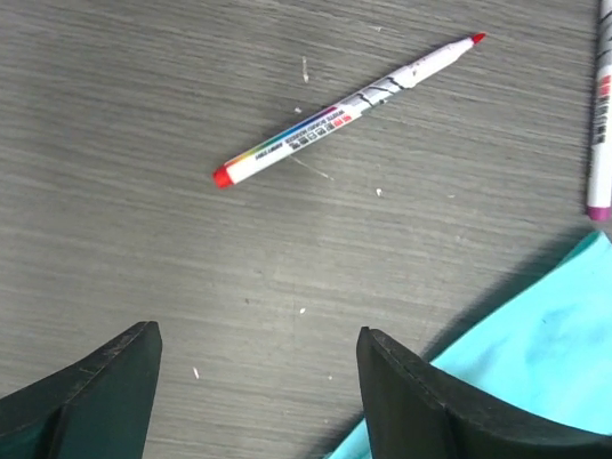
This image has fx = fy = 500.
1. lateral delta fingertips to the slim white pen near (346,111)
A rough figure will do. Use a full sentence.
Compared with the fingertips, the slim white pen near (346,111) sits off to the side by 4 cm to the right.
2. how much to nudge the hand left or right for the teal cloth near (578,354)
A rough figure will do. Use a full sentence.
Relative to the jaws, the side-to-side position of the teal cloth near (578,354) is 17 cm to the right.
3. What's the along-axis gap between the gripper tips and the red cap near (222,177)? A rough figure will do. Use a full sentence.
In the pointing direction, the distance still to close between the jaws and the red cap near (222,177) is 10 cm.
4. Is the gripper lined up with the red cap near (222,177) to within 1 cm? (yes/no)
No
